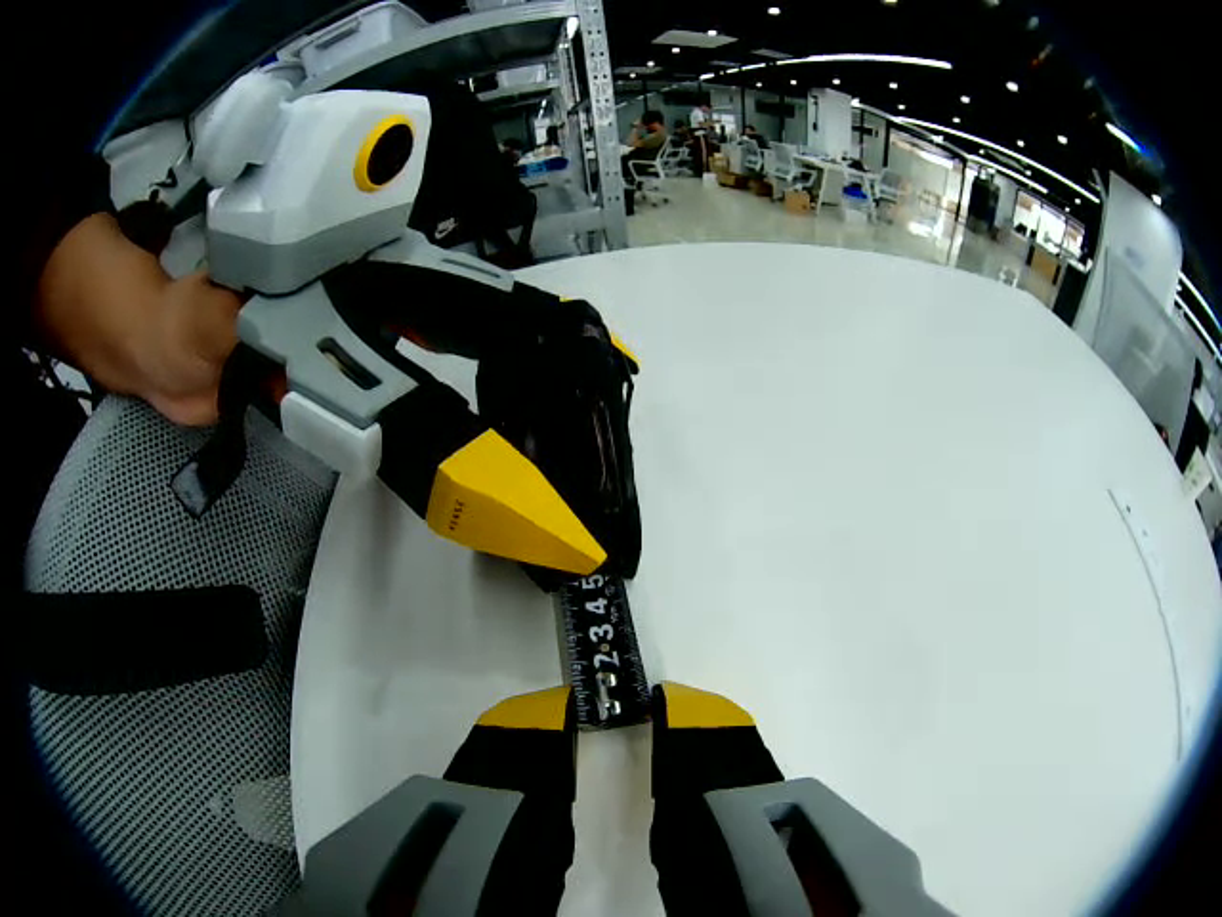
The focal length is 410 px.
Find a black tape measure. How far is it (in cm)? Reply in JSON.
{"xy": [608, 679], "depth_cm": 10.8}
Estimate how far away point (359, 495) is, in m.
0.200
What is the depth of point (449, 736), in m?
0.117
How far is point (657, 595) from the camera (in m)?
0.150
